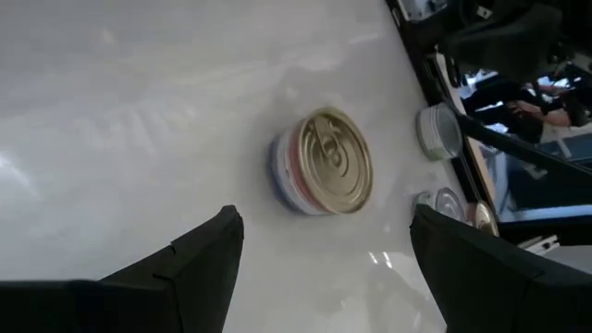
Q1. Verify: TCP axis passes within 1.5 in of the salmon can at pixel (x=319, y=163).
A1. Yes

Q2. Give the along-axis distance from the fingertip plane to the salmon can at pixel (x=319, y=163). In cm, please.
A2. 11.7 cm in the pointing direction.

